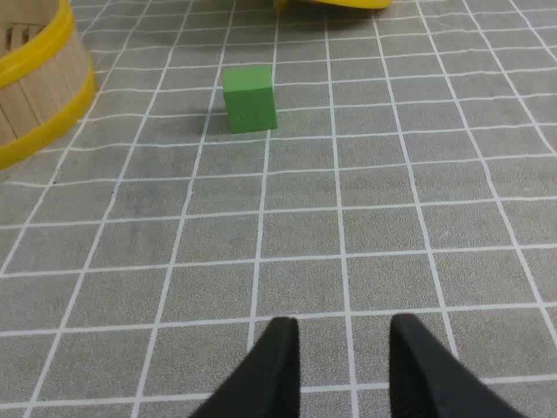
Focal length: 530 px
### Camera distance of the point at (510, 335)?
I'd estimate 24.0 cm.

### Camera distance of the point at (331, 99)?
I'd estimate 41.3 cm.

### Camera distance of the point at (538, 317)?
I'd estimate 24.6 cm.

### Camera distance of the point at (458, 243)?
I'd estimate 28.7 cm.

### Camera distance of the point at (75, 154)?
I'd estimate 39.5 cm.

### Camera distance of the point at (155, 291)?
I'd estimate 28.8 cm.

